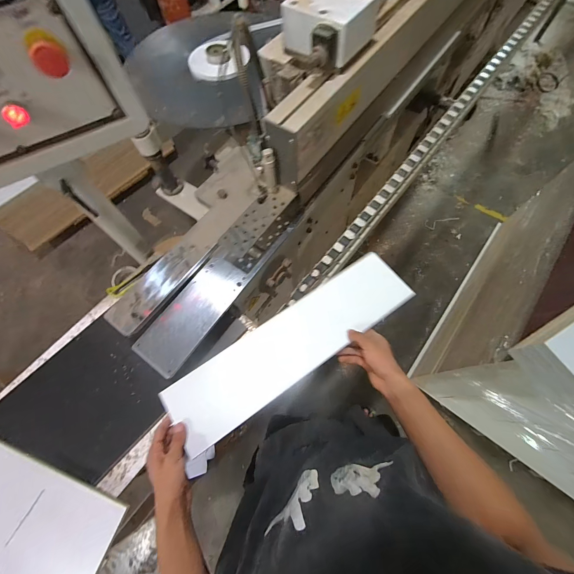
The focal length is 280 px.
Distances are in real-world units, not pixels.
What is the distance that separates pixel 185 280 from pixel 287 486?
1.669 feet

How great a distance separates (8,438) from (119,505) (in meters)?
0.321

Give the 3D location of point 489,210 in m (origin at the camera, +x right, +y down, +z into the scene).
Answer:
(1.285, -0.488, 1.737)

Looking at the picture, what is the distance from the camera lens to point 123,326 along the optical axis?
651mm

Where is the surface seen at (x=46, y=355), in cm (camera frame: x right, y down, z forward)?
(-62.9, 17.9, 72.7)

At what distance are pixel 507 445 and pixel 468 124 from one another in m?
2.024

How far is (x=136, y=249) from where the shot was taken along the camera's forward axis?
779mm

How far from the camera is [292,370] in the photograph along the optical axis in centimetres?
57.7

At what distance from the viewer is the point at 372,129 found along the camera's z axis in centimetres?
91.3

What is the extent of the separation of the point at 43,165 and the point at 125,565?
1.585 meters

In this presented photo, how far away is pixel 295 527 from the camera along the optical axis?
28.5 centimetres

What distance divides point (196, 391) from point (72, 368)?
41.4cm

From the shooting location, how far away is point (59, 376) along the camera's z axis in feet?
2.353

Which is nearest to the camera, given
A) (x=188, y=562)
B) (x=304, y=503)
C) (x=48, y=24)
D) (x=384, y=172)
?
(x=304, y=503)

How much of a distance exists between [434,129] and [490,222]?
1194 mm

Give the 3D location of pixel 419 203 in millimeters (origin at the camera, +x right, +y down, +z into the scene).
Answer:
(857, -537, 1775)

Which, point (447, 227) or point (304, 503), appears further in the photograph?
point (447, 227)

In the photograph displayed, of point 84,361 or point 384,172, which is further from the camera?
point 384,172

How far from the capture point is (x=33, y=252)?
1751 mm

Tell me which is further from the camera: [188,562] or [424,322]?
[424,322]

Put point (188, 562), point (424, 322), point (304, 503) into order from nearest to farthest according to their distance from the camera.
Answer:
point (304, 503) < point (188, 562) < point (424, 322)

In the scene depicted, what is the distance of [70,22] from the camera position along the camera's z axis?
368 mm

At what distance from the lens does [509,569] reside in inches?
8.03
